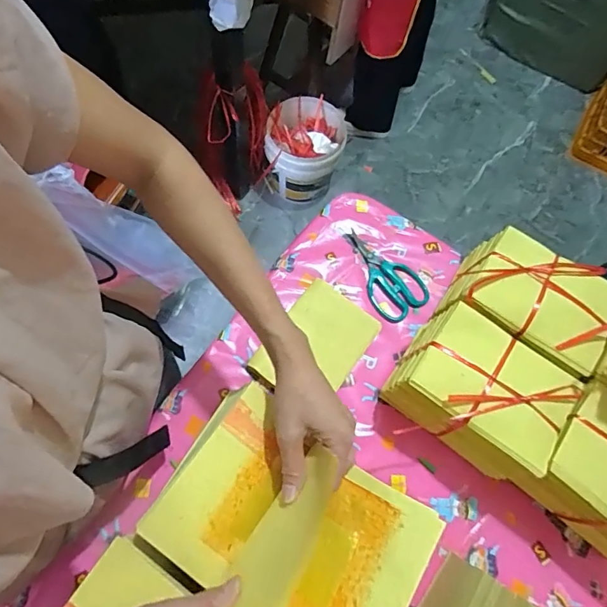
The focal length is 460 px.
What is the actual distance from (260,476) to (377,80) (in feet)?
5.223

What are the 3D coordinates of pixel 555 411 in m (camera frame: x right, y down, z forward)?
(0.270, 0.113, 0.513)

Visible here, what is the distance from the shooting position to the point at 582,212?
1554 millimetres

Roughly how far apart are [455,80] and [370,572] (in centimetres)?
176.8

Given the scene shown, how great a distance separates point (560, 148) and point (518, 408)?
149.6cm

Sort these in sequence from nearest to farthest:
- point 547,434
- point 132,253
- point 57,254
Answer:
point 57,254, point 547,434, point 132,253

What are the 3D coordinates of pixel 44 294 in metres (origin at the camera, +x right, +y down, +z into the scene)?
(-0.180, -0.008, 0.311)

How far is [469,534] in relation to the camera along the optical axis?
58.7 cm

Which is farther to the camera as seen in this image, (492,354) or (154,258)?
(154,258)

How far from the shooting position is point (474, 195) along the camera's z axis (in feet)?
5.170

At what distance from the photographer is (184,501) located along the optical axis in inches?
16.80

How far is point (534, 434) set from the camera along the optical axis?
50.2 centimetres

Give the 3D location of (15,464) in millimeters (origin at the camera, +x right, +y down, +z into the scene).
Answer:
(-153, 84, 247)

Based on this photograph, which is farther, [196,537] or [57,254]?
[196,537]

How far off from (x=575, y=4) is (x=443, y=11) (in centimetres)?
58.5

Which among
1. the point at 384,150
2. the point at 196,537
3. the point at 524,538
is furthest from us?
the point at 384,150

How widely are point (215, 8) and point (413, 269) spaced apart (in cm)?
64.8

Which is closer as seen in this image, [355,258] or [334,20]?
[355,258]

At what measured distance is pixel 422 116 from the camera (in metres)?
1.657

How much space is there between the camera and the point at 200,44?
141.7 cm

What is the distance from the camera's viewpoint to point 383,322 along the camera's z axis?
2.159 ft

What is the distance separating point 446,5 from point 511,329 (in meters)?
1.887

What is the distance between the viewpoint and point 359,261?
0.682m
